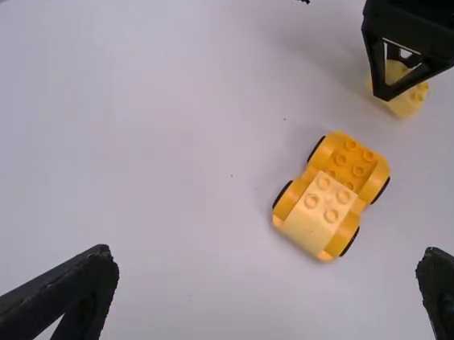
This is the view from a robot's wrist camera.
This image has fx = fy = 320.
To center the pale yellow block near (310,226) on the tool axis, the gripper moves 30 mm to the right and 66 mm down.
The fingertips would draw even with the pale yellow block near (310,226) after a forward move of 97 mm.
